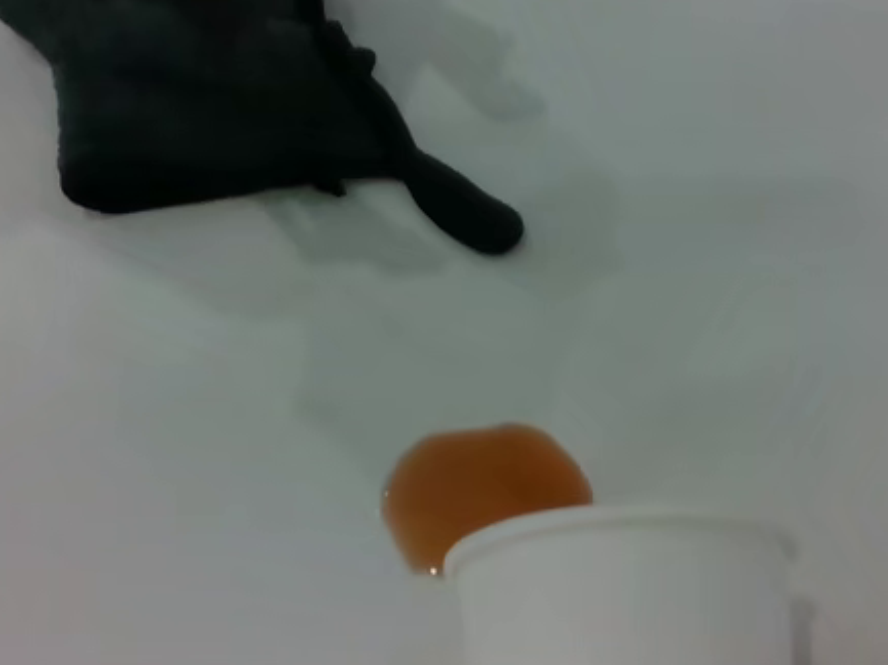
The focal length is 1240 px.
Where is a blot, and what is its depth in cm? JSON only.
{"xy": [487, 487], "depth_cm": 30.2}
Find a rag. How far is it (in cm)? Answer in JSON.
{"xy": [199, 93], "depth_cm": 34.5}
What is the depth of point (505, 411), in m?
0.315
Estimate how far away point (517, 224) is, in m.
0.341
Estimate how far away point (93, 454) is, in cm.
30.9
